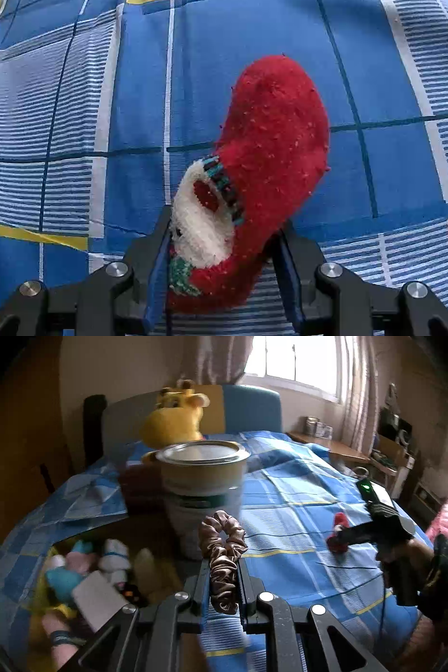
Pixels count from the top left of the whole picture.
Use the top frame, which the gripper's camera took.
The red sock near <260, 170> width? No need to be exact. Spell it out.
four centimetres
